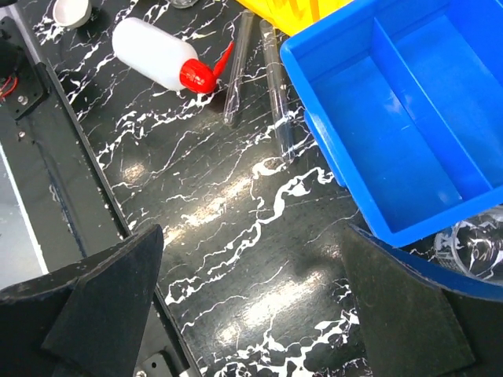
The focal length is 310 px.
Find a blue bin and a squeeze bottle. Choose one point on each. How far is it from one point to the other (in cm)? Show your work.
Blue bin: at (397, 78), depth ≈ 29.0 cm
Squeeze bottle: at (161, 56), depth ≈ 35.6 cm
Gap across the image ≈ 24.9 cm
Depth gap = 35.6 − 29.0 = 6.6 cm
Distance = √(gap across the image² + depth gap²) = √(24.9² + 6.6²) = 25.8 cm
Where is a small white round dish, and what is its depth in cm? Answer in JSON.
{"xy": [71, 13], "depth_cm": 46.5}
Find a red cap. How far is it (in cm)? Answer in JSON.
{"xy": [198, 78], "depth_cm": 34.8}
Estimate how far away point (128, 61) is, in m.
0.388
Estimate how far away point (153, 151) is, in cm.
39.7
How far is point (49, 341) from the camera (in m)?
0.067
